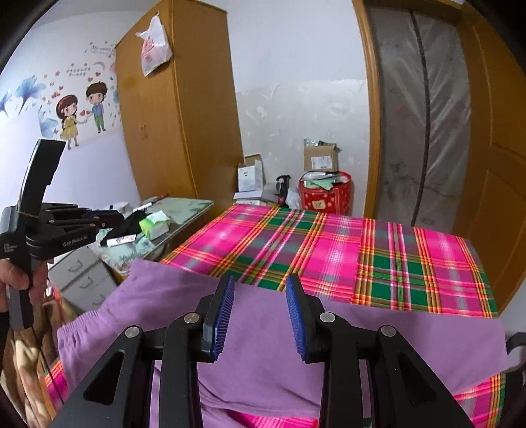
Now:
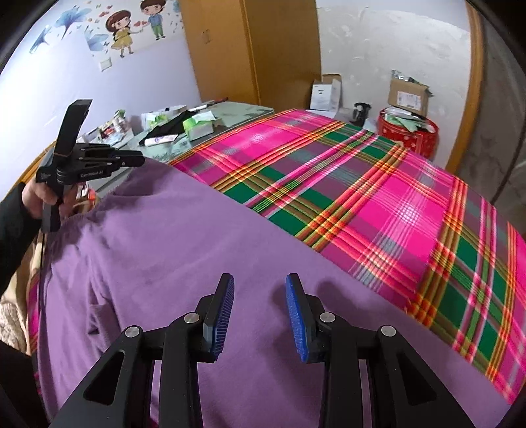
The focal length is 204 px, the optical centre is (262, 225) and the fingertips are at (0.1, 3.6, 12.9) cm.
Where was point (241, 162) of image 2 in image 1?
[220, 256]
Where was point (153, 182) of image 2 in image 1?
[162, 280]
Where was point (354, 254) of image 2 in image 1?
[312, 288]
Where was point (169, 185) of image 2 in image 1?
[178, 280]
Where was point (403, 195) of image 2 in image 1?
[330, 247]
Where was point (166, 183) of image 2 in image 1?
[174, 279]
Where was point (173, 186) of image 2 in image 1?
[181, 280]
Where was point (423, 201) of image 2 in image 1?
[344, 245]
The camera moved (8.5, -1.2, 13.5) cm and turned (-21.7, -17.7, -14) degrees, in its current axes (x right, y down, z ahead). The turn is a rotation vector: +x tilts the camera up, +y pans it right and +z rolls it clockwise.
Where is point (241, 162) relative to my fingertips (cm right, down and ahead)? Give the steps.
In image 1: (220, 256)
Lens distortion: small
Corrected for the turn = (220, 256) rotated by (21.7, 17.7, 14) degrees = (287, 175)
Shift in x = 287 - 241 = 46 px
Pixels from centre = 287 - 262 = 25 px
Depth = (focal length · move right - pixels from centre · move ahead) / shift = (204 · 8.5 - 25 · 13.5) / 46 = (1734 - 337.5) / 46 = 1396.5 / 46 = 30.4 cm
Right of the camera ≈ -3.2 cm
Down from the camera ≈ -9.8 cm
From the fingertips = (right, down, depth) - fingertips = (-3.2, -9.8, 30.4) - (0.1, 3.6, 12.9) = (-3.3, -13.4, 17.5) cm
If I closed now, would that point be between the fingertips? no
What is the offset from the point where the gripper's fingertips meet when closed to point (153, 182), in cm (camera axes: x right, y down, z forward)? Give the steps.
In image 1: (162, 280)
Lens distortion: noticeable, but triangulation still works here
Corrected for the turn = (162, 280) rotated by (21.7, 17.7, 14) degrees = (232, 184)
Shift in x = 232 - 153 = 79 px
Pixels from centre = 232 - 262 = -30 px
Depth = (focal length · move right - pixels from centre · move ahead) / shift = (204 · 8.5 - (-30) · 13.5) / 79 = (1734 - (-405)) / 79 = 2139 / 79 = 27.1 cm
Right of the camera ≈ -16.5 cm
Down from the camera ≈ -6.5 cm
From the fingertips = (right, down, depth) - fingertips = (-16.5, -6.5, 27.1) - (0.1, 3.6, 12.9) = (-16.6, -10.1, 14.2) cm
If I closed now, would that point be between the fingertips? no
